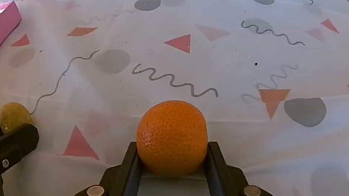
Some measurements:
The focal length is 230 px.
0.02 meters of clearance, enough for the orange at <172, 139>? (yes/no) no
Camera distance of the orange at <172, 139>, in metres? 0.099 meters
